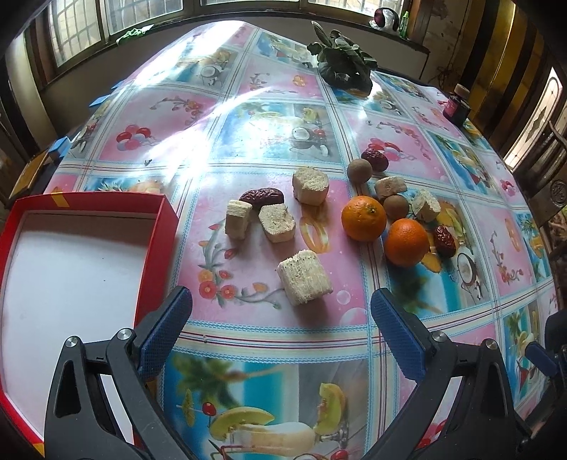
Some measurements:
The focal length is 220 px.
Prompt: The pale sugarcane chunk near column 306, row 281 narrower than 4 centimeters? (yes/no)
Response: Yes.

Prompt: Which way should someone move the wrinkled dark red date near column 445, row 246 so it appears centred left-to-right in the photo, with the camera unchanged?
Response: Left.

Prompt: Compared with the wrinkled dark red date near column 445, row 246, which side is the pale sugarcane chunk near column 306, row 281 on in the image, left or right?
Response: Left.

